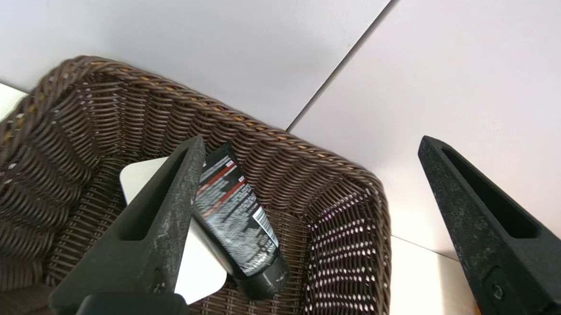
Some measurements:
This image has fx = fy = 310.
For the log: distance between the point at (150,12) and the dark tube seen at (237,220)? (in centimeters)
17.5
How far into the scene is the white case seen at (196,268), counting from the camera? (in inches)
9.9
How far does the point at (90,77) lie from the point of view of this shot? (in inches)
9.6
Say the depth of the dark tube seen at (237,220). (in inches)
10.6
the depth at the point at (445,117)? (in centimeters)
23.4
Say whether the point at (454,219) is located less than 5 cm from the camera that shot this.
No
